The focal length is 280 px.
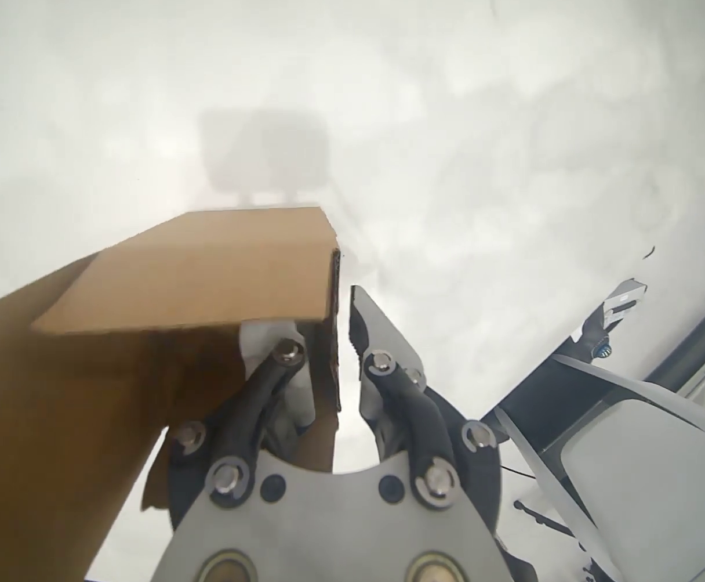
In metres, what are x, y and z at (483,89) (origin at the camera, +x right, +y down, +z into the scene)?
(0.084, -0.129, 0.176)

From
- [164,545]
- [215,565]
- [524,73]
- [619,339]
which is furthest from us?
[619,339]

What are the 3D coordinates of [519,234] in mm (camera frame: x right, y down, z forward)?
(138, -46, 233)

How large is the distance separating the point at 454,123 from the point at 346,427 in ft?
0.885

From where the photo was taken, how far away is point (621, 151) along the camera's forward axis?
0.228 metres

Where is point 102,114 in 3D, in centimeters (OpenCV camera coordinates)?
(-12.6, -9.0, 12.5)

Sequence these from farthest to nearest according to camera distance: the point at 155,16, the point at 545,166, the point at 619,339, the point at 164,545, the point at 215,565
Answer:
the point at 619,339 → the point at 164,545 → the point at 545,166 → the point at 155,16 → the point at 215,565

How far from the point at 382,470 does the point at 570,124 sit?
0.879ft

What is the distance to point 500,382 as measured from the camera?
310 millimetres

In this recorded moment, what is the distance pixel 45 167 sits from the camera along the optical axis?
4.90 inches

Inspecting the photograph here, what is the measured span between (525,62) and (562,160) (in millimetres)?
79

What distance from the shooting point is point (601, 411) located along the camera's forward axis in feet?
1.422

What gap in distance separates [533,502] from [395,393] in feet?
8.456

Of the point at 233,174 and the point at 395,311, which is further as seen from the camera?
the point at 395,311

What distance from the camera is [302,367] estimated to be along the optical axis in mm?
86

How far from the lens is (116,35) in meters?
0.114

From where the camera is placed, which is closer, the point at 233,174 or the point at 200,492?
the point at 200,492

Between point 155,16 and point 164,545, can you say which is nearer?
point 155,16

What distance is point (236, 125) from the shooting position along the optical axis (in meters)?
0.145

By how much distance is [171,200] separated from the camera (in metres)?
0.150

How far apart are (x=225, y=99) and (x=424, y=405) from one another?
0.559 ft

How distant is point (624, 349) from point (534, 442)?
1.479 m

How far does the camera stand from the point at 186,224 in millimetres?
130
